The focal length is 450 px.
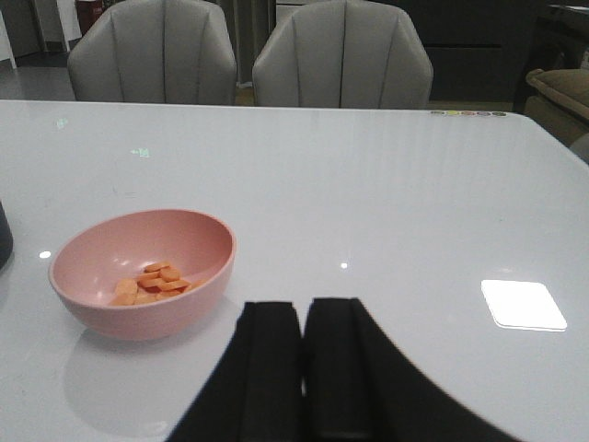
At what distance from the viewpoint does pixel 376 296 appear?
383 mm

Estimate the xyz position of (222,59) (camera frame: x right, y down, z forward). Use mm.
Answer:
(-193, -384, 1145)

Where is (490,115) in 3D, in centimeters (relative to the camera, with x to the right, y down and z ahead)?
(35.1, -17.5, 83.0)

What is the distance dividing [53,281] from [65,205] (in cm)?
27.0

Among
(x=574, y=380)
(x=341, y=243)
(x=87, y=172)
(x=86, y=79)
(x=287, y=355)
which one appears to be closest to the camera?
(x=287, y=355)

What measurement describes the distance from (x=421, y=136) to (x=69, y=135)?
0.605 m

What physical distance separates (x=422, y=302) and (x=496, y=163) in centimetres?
34.2

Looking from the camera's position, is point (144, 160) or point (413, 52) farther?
point (413, 52)

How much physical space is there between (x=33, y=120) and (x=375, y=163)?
692 mm

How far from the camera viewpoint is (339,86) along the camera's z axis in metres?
1.189

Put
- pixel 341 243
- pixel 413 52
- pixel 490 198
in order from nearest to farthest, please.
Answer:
1. pixel 341 243
2. pixel 490 198
3. pixel 413 52

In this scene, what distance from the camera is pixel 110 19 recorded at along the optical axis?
1191 millimetres

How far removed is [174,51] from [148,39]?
0.076m

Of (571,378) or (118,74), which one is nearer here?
(571,378)

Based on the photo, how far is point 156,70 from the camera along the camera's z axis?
123.9cm

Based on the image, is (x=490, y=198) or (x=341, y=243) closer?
(x=341, y=243)

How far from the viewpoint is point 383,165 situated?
63.2 cm

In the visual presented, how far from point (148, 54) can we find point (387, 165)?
2.871ft

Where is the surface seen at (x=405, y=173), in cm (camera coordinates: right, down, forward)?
(14.4, -5.1, 60.5)

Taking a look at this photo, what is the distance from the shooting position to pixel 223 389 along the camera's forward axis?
0.251ft

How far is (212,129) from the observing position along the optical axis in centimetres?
79.6

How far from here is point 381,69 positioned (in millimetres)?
1142

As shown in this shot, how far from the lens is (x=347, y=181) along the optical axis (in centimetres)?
58.8
